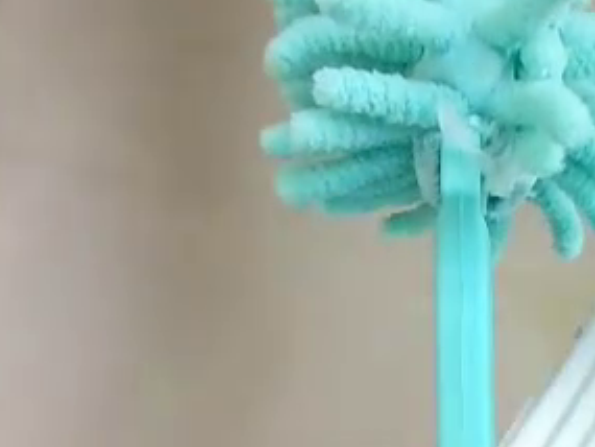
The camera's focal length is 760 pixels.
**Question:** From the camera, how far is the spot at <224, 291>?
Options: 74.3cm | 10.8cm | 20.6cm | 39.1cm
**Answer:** 39.1cm

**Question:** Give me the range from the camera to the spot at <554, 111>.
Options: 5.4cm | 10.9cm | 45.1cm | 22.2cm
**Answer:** 10.9cm

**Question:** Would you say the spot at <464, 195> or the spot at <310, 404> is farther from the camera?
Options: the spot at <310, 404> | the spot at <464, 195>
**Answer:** the spot at <310, 404>

